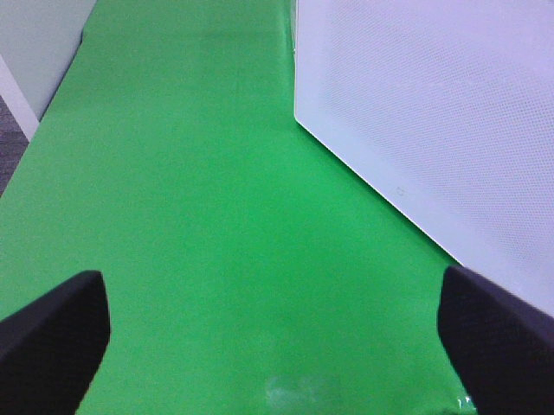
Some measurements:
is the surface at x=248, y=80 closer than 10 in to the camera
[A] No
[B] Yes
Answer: [A]
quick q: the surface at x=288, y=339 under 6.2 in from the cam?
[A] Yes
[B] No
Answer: [B]
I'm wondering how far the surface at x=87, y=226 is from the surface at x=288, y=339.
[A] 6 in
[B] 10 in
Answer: [B]
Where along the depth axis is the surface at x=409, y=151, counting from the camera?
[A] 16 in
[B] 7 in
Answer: [A]
